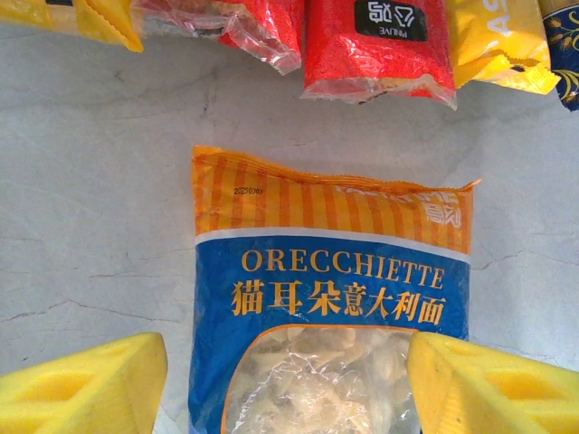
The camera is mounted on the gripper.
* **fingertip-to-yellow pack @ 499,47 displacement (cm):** right 12.6; up 7.2; forward 16.1
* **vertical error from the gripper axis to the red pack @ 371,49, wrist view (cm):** up 7.1
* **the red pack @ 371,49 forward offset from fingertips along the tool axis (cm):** 12.6
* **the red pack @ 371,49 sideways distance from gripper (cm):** right 4.3
